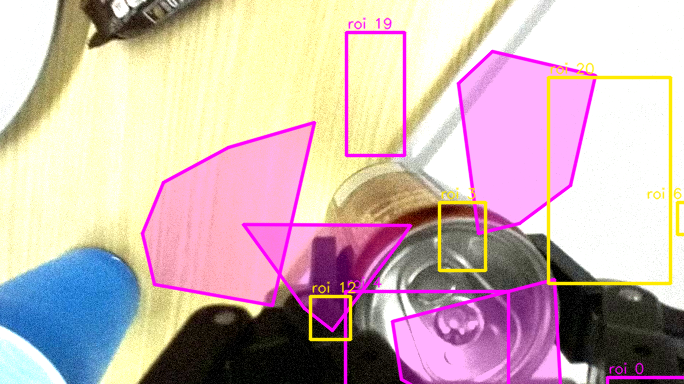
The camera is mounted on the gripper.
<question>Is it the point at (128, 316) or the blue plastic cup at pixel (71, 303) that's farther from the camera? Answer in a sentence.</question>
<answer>It's the point at (128, 316).</answer>
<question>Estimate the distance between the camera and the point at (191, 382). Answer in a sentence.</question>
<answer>That's 94 millimeters.</answer>
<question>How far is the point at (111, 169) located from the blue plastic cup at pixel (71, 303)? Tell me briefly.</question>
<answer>Looks like 87 millimeters.</answer>
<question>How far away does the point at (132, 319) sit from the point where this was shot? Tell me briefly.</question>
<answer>Estimated at 308 millimeters.</answer>
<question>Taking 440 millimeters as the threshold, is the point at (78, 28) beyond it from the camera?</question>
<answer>No</answer>
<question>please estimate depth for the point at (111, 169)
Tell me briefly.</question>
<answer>Roughly 300 millimeters.</answer>
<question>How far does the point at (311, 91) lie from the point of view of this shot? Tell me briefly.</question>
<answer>Roughly 290 millimeters from the viewpoint.</answer>
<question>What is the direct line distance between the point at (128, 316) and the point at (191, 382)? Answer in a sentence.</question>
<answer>It comes to 225 millimeters.</answer>
